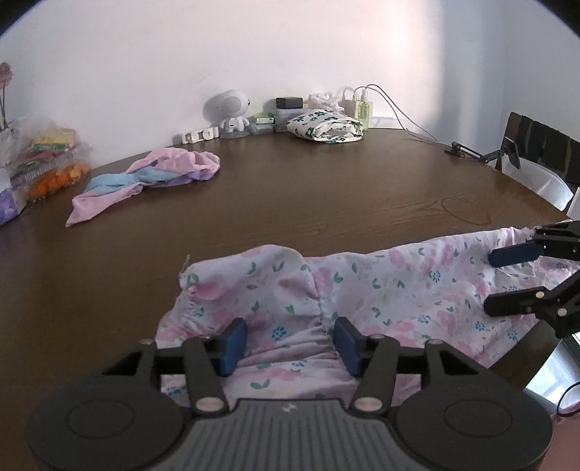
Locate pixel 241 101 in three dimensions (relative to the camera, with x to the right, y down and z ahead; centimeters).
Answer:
(-12.8, -41.7, 60.6)

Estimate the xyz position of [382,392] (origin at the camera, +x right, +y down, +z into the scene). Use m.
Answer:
(0.024, 0.035, 0.062)

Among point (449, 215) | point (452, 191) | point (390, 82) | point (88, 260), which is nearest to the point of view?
point (88, 260)

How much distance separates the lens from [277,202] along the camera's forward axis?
0.329 metres

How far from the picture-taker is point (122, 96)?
534mm

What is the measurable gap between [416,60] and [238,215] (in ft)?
3.071

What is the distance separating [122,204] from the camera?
35.8 cm

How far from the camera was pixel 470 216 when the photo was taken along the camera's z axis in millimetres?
303

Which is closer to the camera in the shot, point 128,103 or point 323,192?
point 323,192

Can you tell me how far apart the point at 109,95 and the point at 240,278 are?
2.504ft

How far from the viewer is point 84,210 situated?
32.1 cm

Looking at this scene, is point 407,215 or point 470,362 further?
point 407,215

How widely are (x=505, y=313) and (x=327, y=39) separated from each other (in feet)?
2.758

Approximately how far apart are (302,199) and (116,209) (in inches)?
11.21

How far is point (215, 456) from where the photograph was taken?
0.136 ft

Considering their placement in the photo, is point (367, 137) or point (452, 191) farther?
point (367, 137)

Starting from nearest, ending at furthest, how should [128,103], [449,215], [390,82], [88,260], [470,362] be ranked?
[470,362] → [88,260] → [449,215] → [128,103] → [390,82]

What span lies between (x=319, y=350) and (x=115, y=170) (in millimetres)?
648

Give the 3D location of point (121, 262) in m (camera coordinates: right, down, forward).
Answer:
(-0.176, 0.001, 0.242)

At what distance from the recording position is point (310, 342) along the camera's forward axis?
14.2 cm

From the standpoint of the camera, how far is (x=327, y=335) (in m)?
0.146

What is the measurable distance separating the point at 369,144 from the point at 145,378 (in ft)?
2.095

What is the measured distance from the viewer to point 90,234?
29.4 cm
